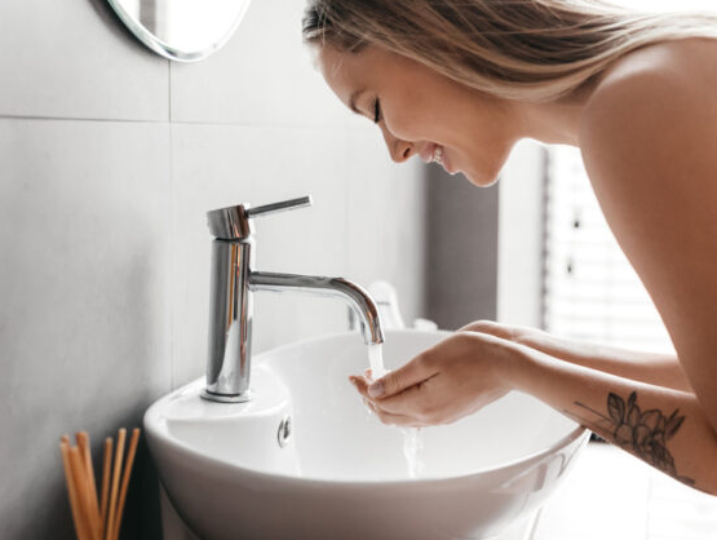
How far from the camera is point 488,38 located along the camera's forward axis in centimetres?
95

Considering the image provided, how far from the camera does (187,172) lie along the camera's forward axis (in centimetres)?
114

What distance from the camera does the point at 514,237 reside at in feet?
7.68

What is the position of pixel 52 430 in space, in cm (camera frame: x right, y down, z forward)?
(-27, 14, 93)

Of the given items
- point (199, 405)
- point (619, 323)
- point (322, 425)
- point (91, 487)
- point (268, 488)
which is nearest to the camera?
point (91, 487)

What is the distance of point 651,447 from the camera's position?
0.87 meters

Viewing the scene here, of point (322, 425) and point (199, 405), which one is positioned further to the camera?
point (322, 425)

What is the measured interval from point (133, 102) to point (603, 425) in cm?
55

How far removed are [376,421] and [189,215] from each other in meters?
0.36

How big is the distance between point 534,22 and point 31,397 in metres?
0.56

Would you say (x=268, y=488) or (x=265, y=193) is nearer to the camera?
(x=268, y=488)

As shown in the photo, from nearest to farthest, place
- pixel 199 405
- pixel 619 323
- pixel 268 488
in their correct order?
pixel 268 488 < pixel 199 405 < pixel 619 323

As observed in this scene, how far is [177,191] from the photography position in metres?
1.12

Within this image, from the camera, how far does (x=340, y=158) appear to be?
164 cm

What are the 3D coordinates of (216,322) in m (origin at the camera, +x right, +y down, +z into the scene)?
(-0.15, 0.05, 1.09)

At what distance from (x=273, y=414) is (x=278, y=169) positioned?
0.41 meters

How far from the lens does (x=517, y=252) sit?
237 cm

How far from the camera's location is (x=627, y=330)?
257cm

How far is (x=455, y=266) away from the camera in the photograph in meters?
2.23

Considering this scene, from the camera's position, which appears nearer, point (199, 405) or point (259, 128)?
point (199, 405)

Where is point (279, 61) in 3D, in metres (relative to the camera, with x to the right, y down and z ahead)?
(-0.11, -0.28, 1.39)

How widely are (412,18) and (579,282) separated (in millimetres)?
1716

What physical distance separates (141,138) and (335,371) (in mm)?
430
